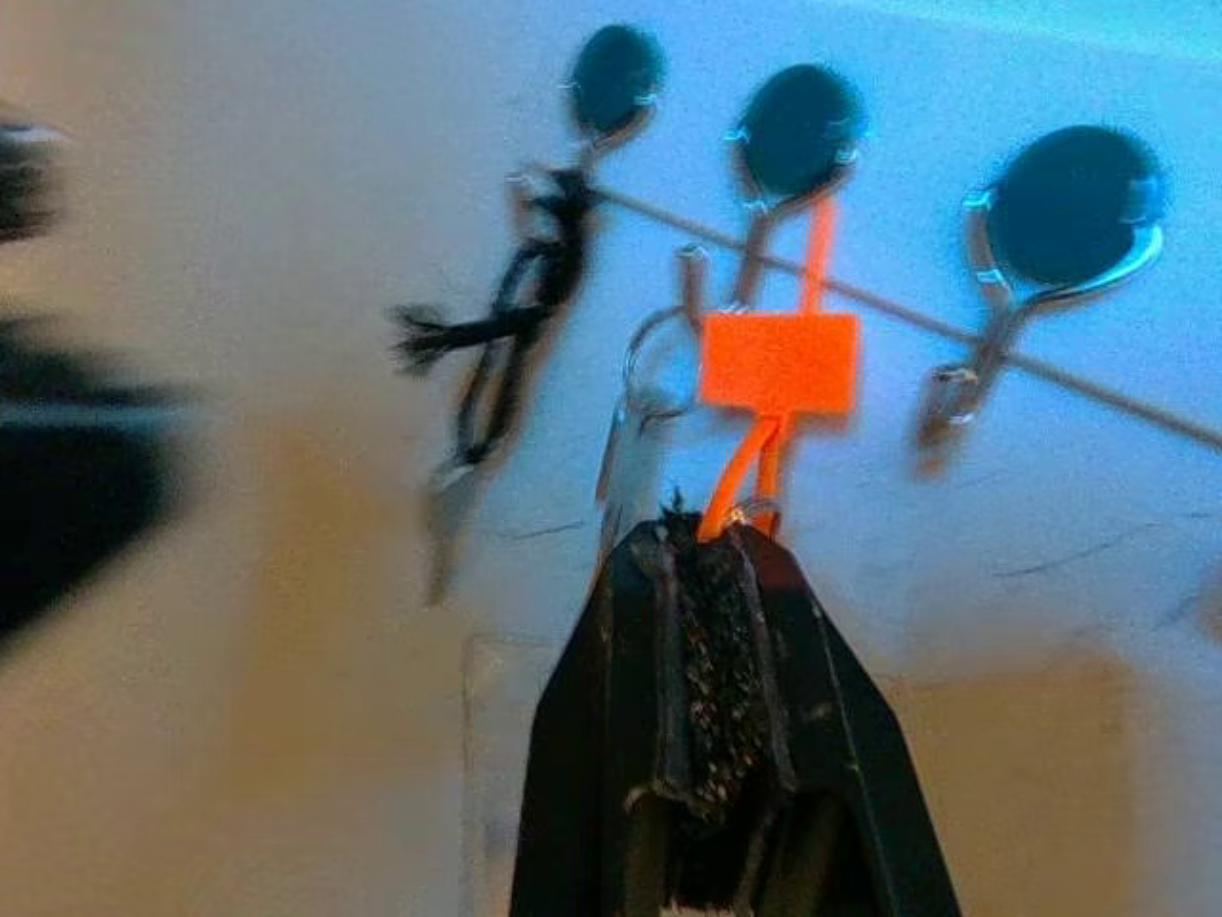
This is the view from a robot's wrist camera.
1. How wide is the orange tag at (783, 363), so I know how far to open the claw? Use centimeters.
The real width of the orange tag at (783, 363) is roughly 1.5 cm.
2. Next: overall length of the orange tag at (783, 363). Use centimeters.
Measured end to end, the orange tag at (783, 363) is approximately 2.4 cm.
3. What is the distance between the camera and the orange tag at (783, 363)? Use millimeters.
From the lens, the orange tag at (783, 363) is about 116 mm away.
